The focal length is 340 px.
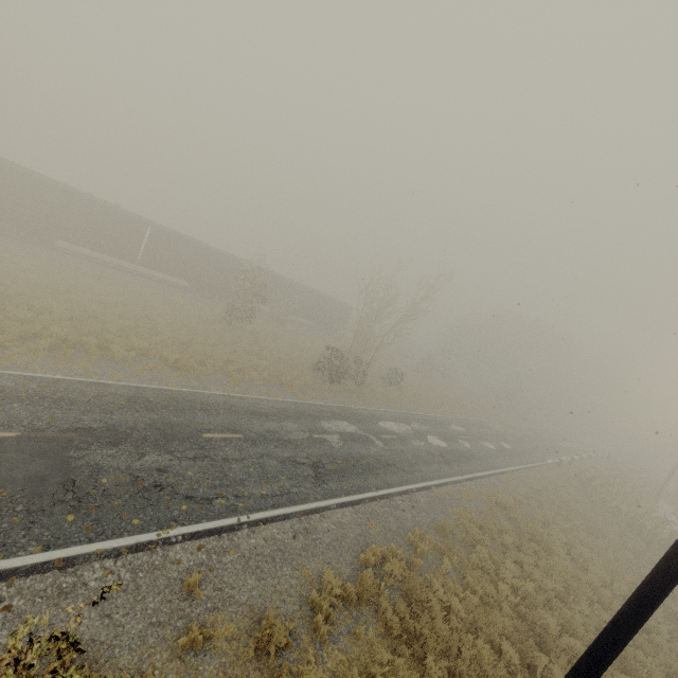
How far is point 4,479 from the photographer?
704cm

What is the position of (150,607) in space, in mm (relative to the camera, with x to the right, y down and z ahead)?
(-3434, 4905, 6191)

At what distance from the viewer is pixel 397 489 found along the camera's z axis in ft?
46.0

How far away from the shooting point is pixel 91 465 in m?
8.33

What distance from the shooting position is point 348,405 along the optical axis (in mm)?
22203

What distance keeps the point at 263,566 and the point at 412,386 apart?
102ft

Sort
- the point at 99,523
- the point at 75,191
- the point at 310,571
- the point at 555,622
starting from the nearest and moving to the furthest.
the point at 99,523, the point at 310,571, the point at 555,622, the point at 75,191

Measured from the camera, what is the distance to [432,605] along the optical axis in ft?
30.2

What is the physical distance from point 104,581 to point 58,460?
131 inches

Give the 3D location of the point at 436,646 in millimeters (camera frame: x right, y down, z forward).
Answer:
(2154, 6766, 7453)

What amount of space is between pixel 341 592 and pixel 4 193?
3094 centimetres

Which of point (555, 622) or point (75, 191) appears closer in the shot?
point (555, 622)

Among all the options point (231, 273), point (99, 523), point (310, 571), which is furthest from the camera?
point (231, 273)

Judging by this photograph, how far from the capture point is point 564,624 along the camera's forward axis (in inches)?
408

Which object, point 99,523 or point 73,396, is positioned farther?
point 73,396

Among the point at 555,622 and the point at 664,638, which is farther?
the point at 664,638

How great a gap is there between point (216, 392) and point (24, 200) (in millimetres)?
21434

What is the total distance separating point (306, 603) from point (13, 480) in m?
6.80

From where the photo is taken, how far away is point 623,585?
14.0 metres

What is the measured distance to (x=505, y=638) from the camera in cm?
931

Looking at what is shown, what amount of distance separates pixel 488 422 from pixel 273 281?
28.6 metres

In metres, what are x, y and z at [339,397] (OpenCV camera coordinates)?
(0.04, 3.96, 22.86)
